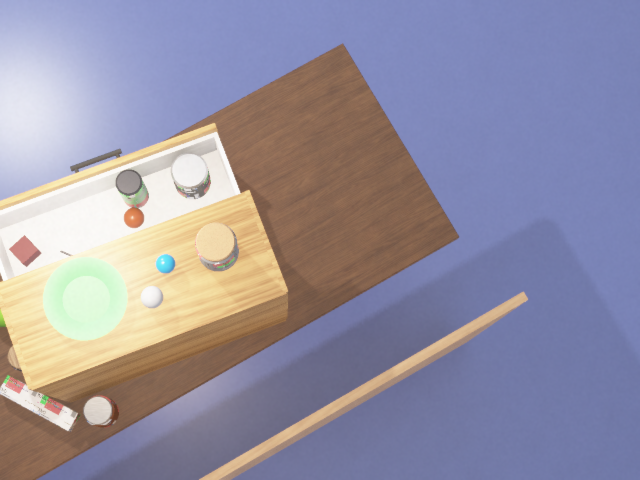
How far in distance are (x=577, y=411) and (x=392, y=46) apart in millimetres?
1177

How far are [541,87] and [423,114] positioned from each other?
1.173ft

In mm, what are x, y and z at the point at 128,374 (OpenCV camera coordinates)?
(-413, 290, 2770)

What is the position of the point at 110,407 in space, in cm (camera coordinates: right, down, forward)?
(-45.1, 36.0, 276.7)

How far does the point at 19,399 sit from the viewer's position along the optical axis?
2832mm

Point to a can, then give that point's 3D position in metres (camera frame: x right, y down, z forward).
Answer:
[190, 175], at (-0.256, -0.128, 2.543)

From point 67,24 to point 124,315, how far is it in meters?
1.556

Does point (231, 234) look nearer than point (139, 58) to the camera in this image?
Yes

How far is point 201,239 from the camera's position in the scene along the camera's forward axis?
2368 mm

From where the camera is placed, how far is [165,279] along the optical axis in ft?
8.104

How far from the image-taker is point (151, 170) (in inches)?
103.44

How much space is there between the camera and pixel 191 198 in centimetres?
263.3

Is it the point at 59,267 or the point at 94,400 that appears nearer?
the point at 59,267

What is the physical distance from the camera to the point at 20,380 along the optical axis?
287.9 cm

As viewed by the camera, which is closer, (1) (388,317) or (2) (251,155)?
(2) (251,155)

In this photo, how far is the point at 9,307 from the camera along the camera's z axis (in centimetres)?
245.2

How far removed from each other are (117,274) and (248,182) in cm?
60.0

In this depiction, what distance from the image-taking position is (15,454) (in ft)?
9.351
